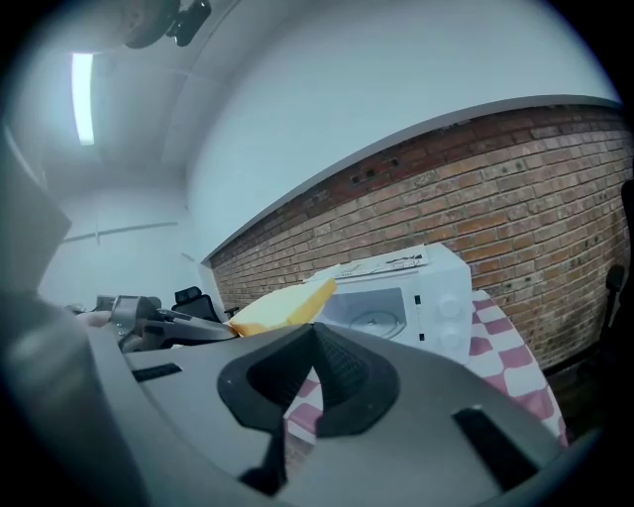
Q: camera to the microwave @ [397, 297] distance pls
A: Maybe 48.9 cm.
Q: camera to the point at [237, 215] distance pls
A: Maybe 102.4 cm.
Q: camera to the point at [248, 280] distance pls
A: Maybe 136.4 cm.
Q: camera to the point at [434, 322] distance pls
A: Maybe 24.8 cm.
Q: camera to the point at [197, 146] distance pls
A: Maybe 144.0 cm.
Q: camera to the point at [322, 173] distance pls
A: Maybe 63.3 cm.
